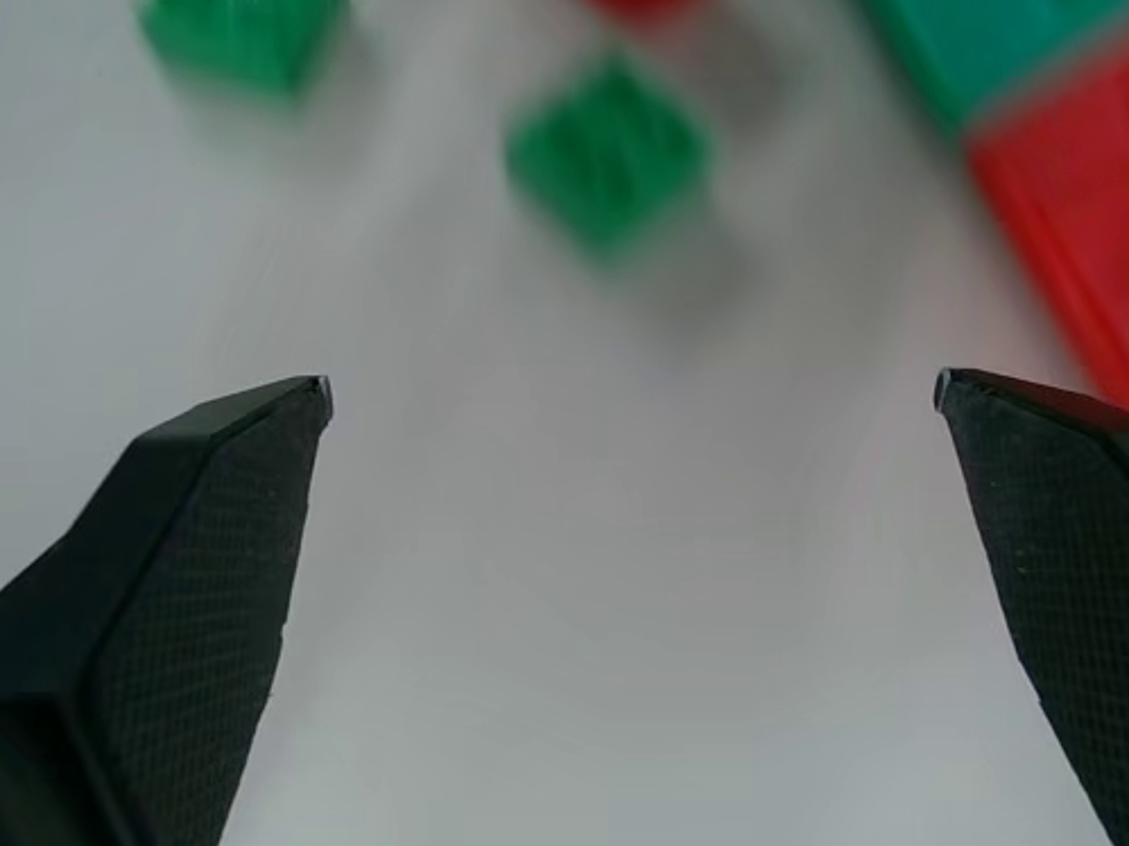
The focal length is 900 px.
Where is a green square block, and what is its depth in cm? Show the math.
Position in the image: (612, 154)
Edge pixels: (552, 213), (666, 99)
Apparent span = √((666 - 552)² + (213 - 99)²) = 161 px
Real span ≈ 3.5 cm
Distance = focal length · real span / apparent span = 900 · 3.5 / 161 = 19.6 cm
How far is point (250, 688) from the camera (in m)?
0.078
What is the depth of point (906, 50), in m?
0.199
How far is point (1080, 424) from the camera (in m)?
0.078
